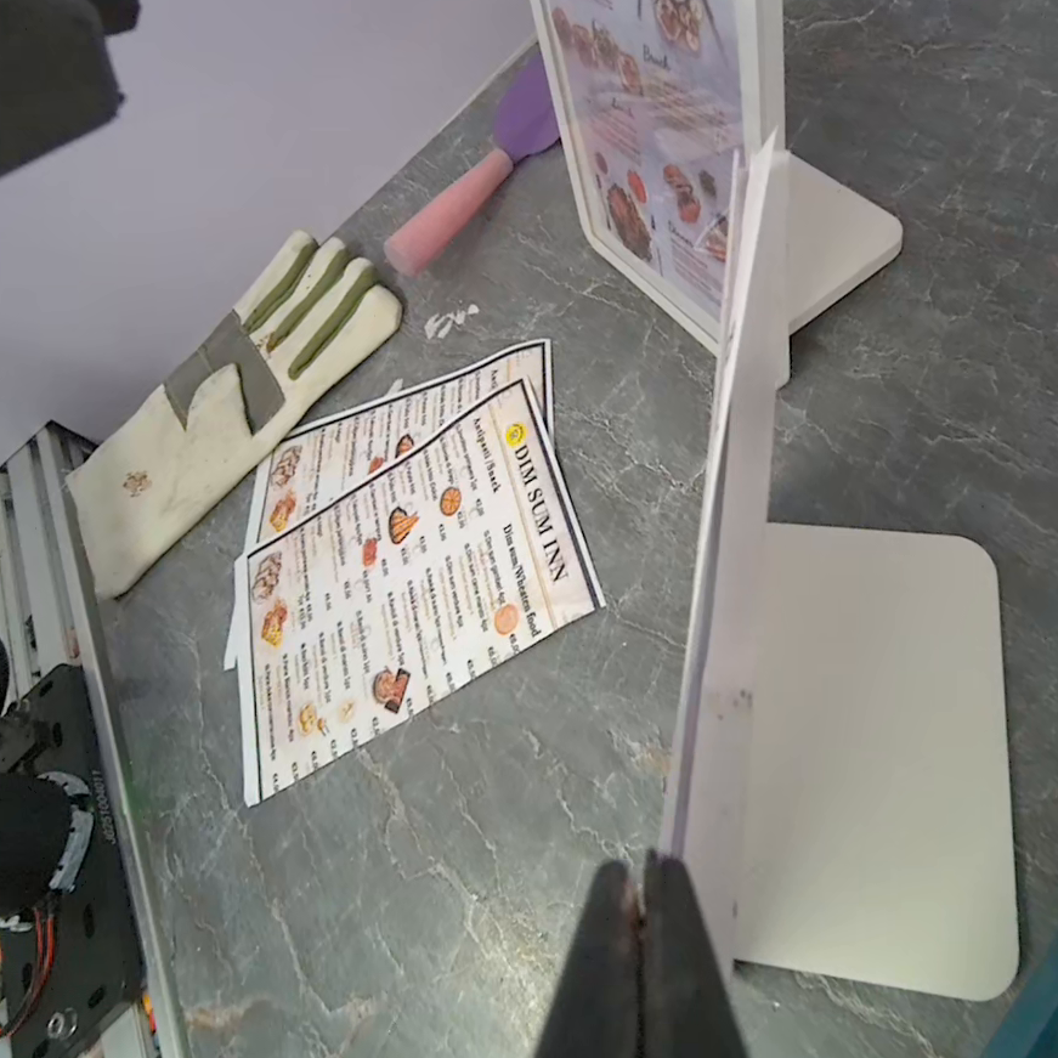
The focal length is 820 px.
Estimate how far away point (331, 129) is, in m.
0.60
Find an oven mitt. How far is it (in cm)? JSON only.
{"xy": [311, 315], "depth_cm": 53.7}
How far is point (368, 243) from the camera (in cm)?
56.7
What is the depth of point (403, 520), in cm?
44.5
